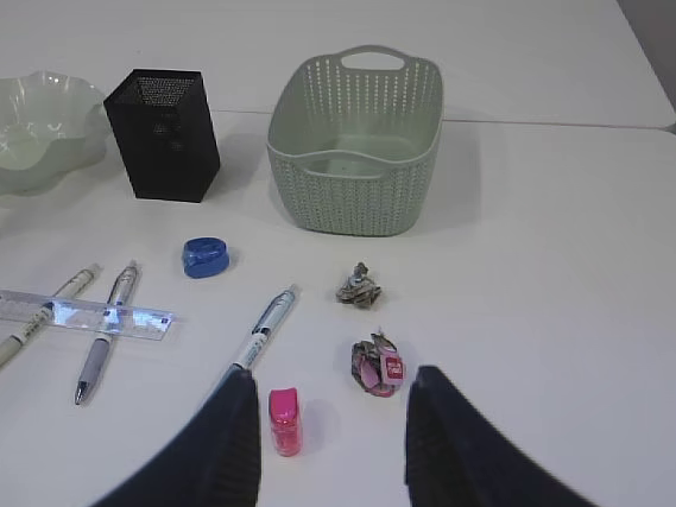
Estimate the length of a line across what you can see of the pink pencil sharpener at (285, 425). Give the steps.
Physical size ≈ 4.5 cm
Opposite edges: (282, 390), (288, 456)
Apparent size = √((288 − 282)² + (456 − 390)²) = 66 px
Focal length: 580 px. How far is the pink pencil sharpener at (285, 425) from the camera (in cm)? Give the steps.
Distance = focal length × physical size ÷ apparent size = 580 × 4.5 ÷ 66 = 39.5 cm
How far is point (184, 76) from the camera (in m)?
0.577
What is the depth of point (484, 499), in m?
0.073
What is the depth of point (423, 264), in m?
0.522
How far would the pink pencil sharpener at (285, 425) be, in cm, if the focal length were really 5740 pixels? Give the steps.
Distance = focal length × physical size ÷ apparent size = 5740 × 4.5 ÷ 66 = 391.4 cm
